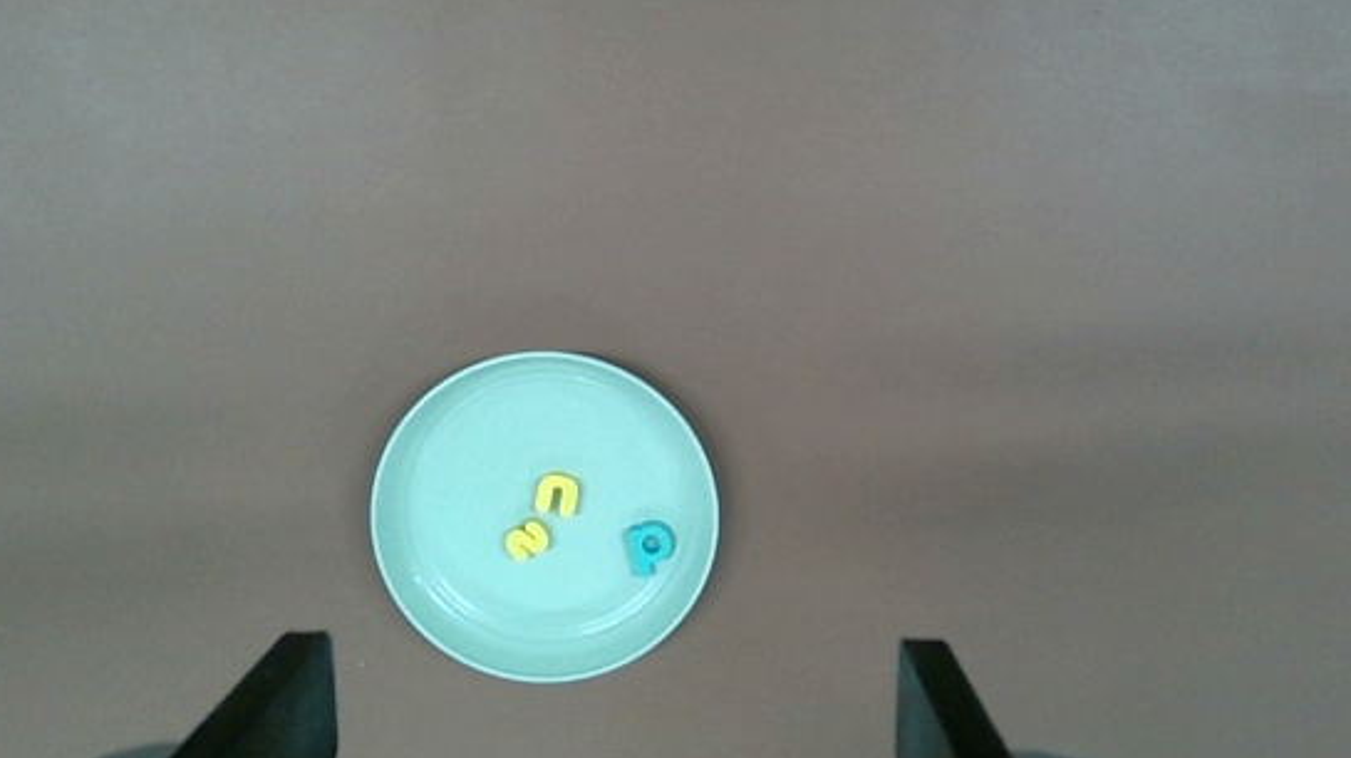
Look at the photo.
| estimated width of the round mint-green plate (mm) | 196 |
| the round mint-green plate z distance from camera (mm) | 571 |
